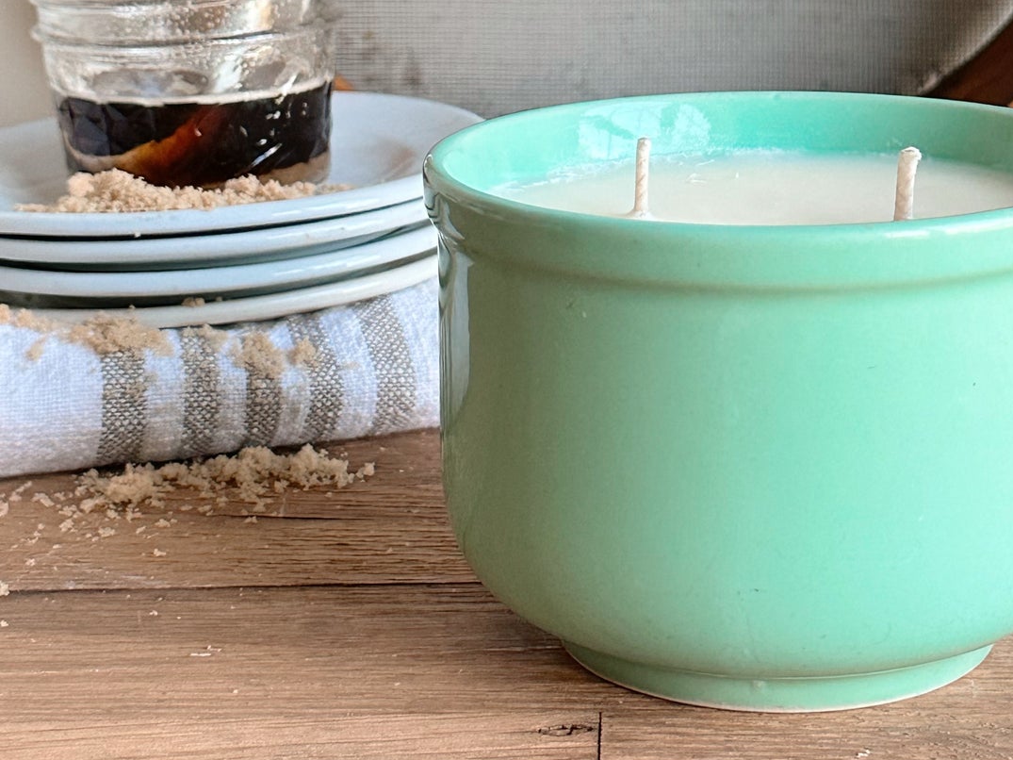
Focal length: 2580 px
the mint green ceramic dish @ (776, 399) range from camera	43 cm
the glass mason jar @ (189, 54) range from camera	61 cm
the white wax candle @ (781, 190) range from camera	47 cm
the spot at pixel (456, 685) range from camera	46 cm
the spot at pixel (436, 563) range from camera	51 cm
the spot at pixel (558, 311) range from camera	43 cm
